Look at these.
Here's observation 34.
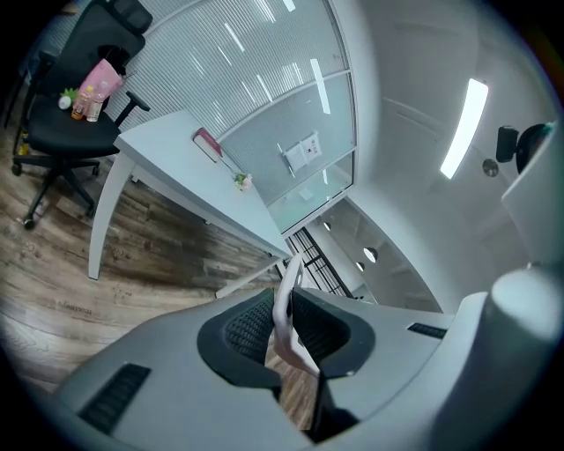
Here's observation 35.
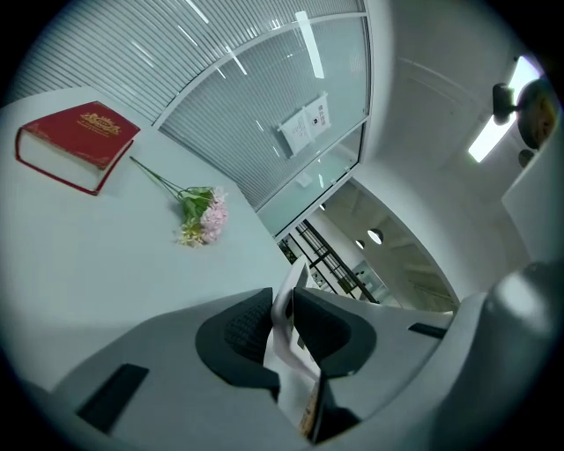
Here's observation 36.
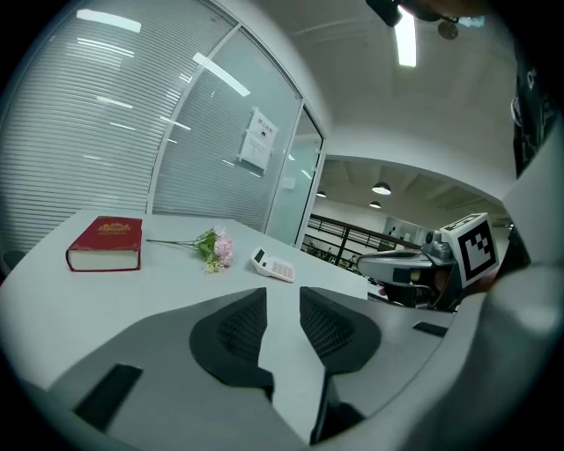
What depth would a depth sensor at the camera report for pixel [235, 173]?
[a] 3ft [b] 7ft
[a] 3ft

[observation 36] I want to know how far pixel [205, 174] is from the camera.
3ft

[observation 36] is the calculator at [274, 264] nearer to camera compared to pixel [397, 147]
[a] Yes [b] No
[a] Yes

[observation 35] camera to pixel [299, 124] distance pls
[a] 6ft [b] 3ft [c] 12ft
[b] 3ft

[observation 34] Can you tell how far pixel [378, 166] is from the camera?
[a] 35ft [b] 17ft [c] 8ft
[c] 8ft

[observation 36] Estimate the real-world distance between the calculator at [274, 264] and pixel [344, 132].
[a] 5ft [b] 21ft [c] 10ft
[c] 10ft

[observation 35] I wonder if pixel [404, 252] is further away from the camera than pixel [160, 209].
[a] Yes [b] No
[a] Yes

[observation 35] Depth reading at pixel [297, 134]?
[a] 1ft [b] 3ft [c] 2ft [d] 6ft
[b] 3ft

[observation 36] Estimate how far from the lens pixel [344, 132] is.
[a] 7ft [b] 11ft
[a] 7ft

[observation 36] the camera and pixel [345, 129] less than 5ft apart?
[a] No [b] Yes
[a] No

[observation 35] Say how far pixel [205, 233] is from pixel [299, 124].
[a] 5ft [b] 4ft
[b] 4ft

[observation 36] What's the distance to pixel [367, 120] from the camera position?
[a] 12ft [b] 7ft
[b] 7ft

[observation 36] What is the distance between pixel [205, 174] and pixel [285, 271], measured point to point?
3ft

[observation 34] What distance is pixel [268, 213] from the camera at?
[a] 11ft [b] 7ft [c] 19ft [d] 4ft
[d] 4ft

